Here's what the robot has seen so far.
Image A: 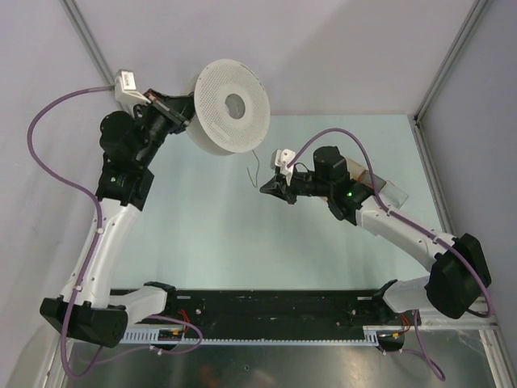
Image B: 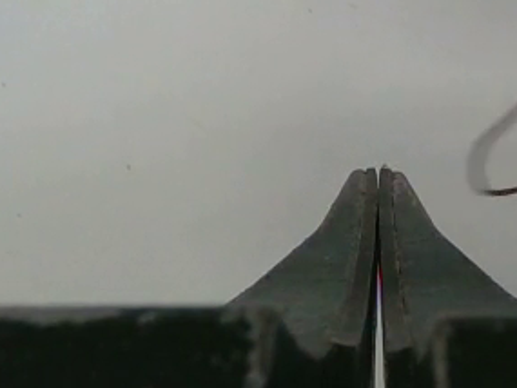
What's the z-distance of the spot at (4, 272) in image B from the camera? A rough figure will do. It's about 392mm away.
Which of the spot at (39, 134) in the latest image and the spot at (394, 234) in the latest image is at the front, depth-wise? That's the spot at (394, 234) in the latest image.
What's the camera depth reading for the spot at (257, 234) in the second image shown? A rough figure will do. The depth is 392mm.
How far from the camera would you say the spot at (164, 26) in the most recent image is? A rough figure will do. It's 435mm away.
